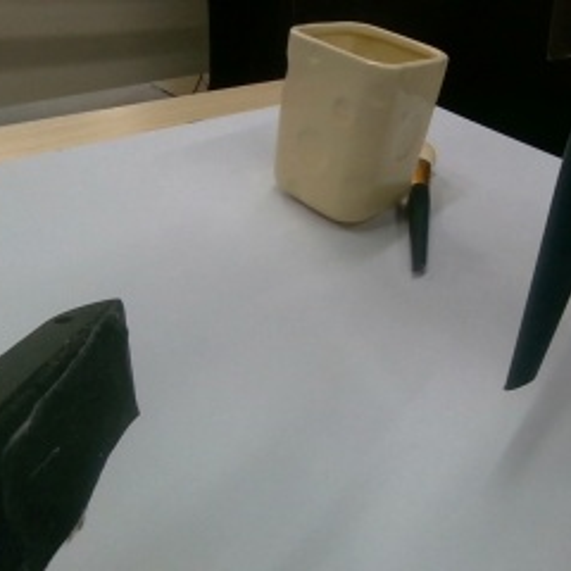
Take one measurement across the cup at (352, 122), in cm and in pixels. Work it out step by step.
Real size ≈ 9.5 cm
Opposite edges: (282, 101), (421, 143)
Size in the image = √((421 − 282)² + (143 − 101)²) = 145 px
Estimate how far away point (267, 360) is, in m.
0.246
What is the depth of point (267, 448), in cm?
20.9
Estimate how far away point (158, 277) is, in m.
0.278
